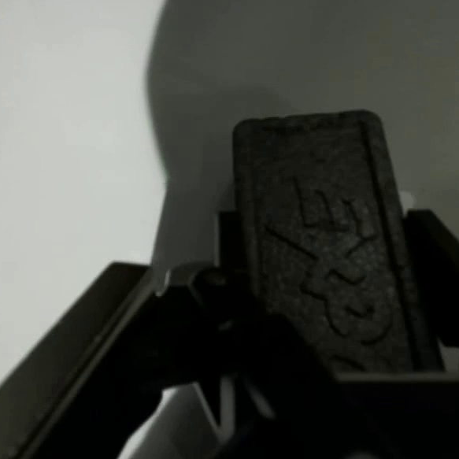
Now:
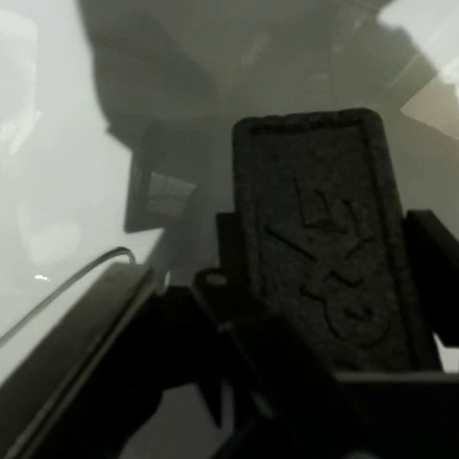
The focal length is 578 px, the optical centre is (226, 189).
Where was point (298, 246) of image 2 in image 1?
moved
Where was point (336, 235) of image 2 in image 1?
moved
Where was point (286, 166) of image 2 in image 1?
moved
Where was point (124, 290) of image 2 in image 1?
on the gripper
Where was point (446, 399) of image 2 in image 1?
on the gripper
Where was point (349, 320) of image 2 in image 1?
moved
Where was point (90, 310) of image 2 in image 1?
on the gripper
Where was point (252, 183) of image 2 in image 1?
moved
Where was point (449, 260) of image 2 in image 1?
on the gripper
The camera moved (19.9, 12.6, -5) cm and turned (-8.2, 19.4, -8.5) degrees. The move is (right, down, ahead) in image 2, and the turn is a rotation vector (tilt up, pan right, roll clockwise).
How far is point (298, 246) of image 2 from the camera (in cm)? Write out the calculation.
Same point in image 1: it moved, so can't triangulate
Estimated depth ≈ 15.2 cm
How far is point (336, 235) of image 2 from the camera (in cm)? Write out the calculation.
Same point in image 1: it moved, so can't triangulate
Estimated depth ≈ 15.4 cm
